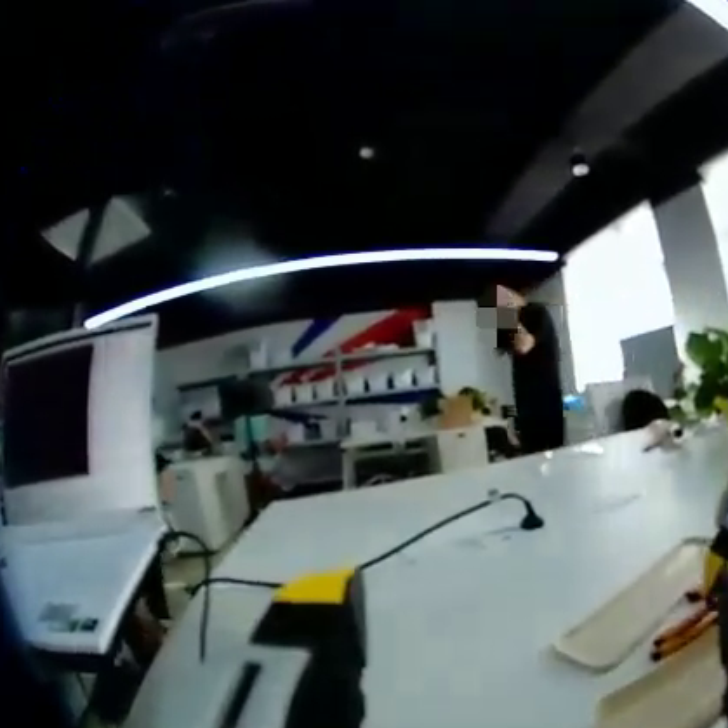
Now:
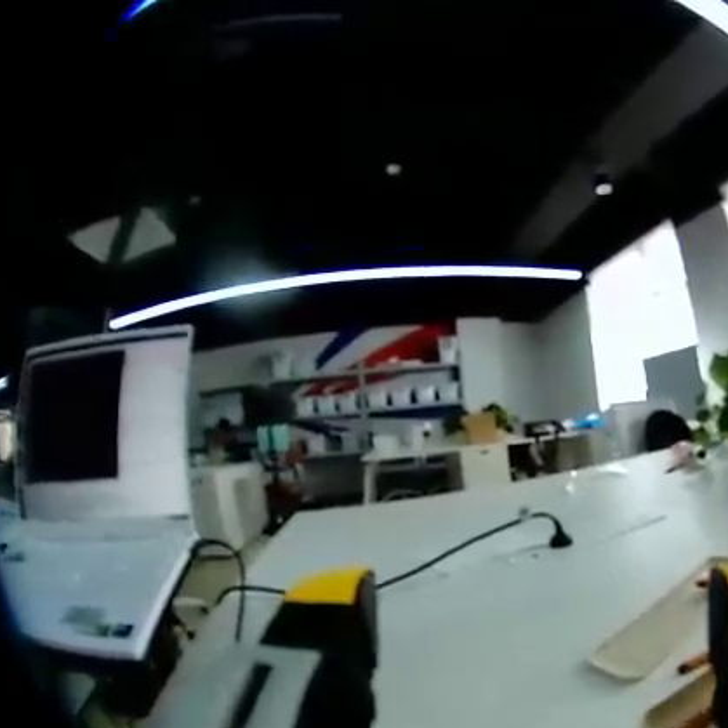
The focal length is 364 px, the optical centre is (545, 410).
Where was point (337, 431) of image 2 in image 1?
[316, 419]
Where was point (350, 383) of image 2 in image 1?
[326, 370]
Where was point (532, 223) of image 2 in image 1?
[507, 204]
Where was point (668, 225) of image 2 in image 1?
[645, 205]
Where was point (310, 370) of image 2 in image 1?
[286, 359]
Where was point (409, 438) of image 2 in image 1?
[386, 424]
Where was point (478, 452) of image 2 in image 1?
[456, 435]
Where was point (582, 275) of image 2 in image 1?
[559, 256]
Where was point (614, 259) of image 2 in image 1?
[590, 240]
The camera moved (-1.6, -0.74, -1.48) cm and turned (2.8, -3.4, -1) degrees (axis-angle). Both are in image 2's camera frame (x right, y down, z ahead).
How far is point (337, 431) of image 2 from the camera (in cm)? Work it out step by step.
Same point in image 1: (316, 419)
Lens distortion: too large to triangulate
Depth by eye ≈ 434.2 cm
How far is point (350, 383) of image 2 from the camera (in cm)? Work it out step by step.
Same point in image 1: (326, 370)
Lens distortion: too large to triangulate
Depth by eye ≈ 449.2 cm
